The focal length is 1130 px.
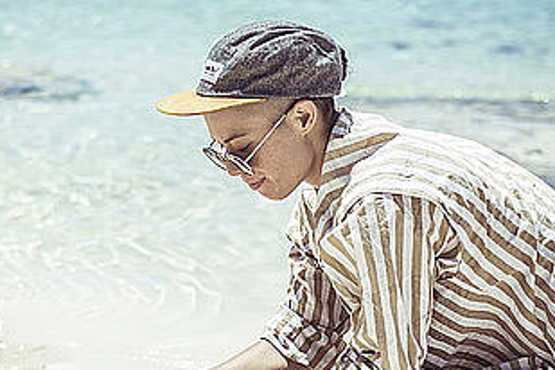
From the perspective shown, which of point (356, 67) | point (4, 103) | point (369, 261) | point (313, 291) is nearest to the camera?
point (369, 261)

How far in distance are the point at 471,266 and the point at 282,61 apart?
62cm

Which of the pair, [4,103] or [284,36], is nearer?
[284,36]

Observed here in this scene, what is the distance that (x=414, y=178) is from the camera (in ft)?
8.01

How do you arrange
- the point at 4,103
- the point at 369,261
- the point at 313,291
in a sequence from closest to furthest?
the point at 369,261 → the point at 313,291 → the point at 4,103

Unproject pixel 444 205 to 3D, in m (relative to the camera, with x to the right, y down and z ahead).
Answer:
(0.35, 0.04, 2.44)

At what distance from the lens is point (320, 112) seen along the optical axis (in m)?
2.53

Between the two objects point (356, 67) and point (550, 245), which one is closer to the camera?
point (550, 245)

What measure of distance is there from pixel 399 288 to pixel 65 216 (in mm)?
3556

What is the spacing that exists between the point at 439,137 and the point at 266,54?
496 millimetres

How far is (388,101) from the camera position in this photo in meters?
8.60

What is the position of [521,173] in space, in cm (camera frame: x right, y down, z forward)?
(57, -3, 271)

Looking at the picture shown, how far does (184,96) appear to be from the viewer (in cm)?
251

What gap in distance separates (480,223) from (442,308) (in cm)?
23

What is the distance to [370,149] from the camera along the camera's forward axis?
2530 millimetres

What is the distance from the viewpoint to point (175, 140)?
23.3 ft

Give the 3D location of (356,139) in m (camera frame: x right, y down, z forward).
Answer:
(0.17, -0.10, 2.53)

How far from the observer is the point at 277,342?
2.94m

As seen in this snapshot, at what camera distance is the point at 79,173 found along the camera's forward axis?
253 inches

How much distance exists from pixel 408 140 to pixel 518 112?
5885mm

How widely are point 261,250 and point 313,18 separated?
284 inches

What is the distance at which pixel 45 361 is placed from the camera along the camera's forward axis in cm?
395
